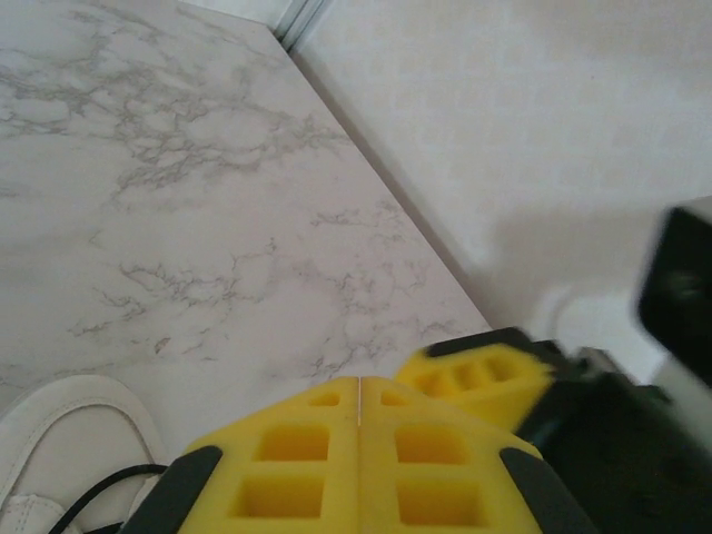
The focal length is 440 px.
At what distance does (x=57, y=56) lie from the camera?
0.36 m

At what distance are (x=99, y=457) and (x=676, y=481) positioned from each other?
214mm

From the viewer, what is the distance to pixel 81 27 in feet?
1.32

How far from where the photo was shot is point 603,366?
5.90 inches

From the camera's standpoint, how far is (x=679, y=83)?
0.47 meters

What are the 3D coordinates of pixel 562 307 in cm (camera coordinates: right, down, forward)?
(29.1, 5.9, 60.6)

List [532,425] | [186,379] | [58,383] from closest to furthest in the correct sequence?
[532,425], [58,383], [186,379]

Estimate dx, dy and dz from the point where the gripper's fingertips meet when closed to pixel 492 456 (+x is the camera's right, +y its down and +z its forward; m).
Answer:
(0.019, -0.002, -0.033)

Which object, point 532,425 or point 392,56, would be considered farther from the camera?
point 392,56

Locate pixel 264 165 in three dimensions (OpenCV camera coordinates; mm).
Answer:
(-98, -108, 471)

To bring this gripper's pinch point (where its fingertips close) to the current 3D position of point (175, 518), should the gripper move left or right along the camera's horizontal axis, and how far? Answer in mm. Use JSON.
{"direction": "left", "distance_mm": 22}

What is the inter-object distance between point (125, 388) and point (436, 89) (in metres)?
0.56

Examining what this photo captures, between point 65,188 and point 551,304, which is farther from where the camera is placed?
point 551,304

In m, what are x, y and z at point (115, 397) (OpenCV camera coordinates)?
(-0.117, 0.065, 0.211)

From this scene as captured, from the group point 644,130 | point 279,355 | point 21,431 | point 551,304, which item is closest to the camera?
point 21,431

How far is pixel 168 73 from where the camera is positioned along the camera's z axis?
450 millimetres

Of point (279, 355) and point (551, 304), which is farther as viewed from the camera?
point (551, 304)

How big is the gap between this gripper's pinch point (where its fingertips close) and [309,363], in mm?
275

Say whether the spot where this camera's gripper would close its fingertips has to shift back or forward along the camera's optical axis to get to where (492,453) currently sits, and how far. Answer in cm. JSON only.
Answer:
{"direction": "back", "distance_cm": 3.3}

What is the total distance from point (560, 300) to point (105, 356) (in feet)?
1.82

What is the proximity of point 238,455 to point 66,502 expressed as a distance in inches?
6.46

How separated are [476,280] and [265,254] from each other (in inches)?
14.85

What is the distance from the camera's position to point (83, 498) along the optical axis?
0.17 m

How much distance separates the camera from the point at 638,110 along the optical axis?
0.50m

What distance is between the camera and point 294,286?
0.40 m

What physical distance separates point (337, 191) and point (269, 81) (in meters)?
0.18

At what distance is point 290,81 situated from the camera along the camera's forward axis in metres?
0.62
